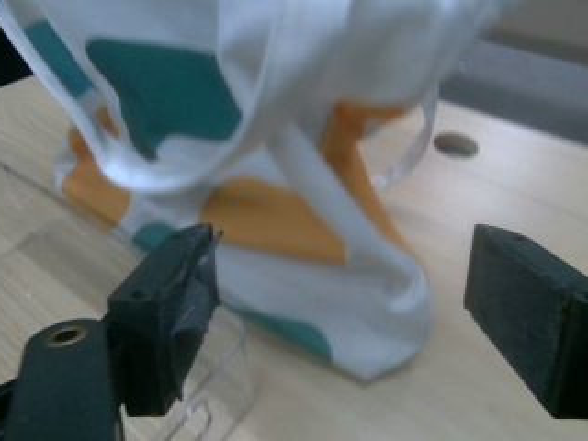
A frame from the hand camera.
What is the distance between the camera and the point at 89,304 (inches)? 12.0 inches.
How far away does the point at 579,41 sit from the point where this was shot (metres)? 1.152 metres.
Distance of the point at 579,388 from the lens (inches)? 2.7 inches.
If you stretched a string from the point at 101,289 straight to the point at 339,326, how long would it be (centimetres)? 18.8 centimetres.
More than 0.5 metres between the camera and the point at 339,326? No.
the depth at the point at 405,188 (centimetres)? 38.9 centimetres.
